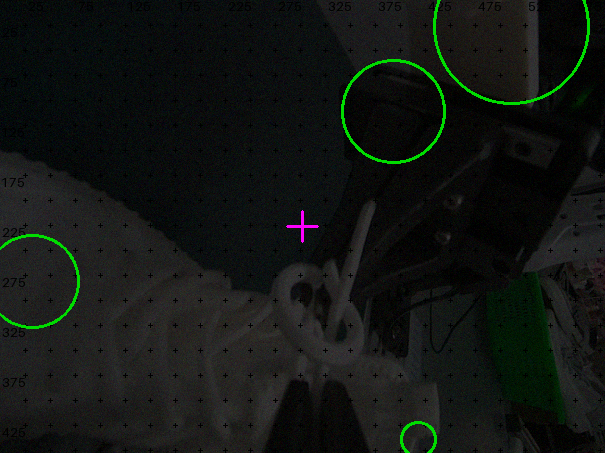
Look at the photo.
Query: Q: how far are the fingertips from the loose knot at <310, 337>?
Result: approx. 0.8 inches
